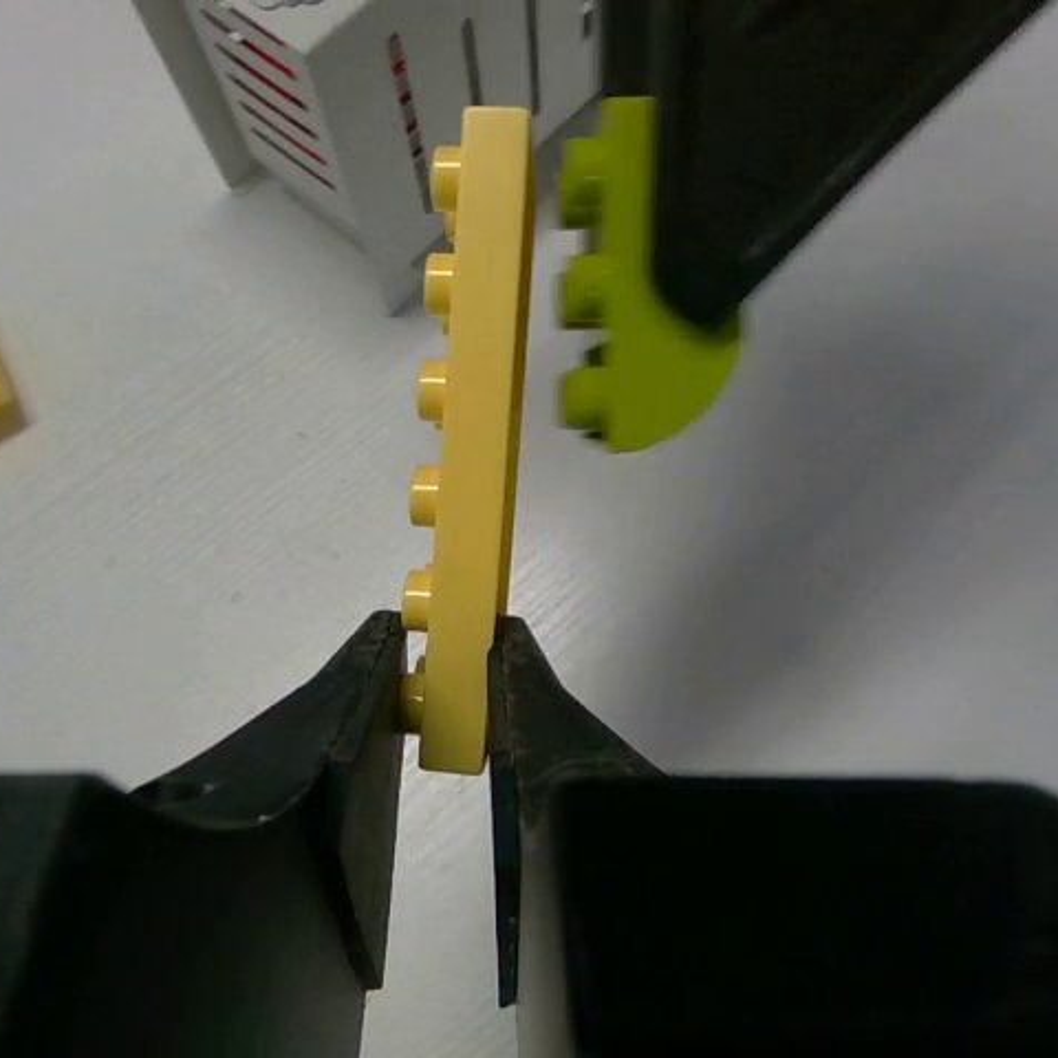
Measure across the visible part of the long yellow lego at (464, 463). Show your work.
Real size: about 9.6 cm
Edge pixels: (443, 769), (490, 109)
Size in pixels = sqrt((490 - 443)^2 + (769 - 109)^2) = 662 px
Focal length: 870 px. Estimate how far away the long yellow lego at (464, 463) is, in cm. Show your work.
Distance = focal length * real size / size in pixels = 870 * 9.6 / 662 = 12.6 cm
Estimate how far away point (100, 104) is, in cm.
42.2
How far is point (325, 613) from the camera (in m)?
0.32
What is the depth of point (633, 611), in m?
0.31
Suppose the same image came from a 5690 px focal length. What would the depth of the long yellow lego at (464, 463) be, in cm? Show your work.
Distance = focal length * real size / size in pixels = 5690 * 9.6 / 662 = 82.5 cm
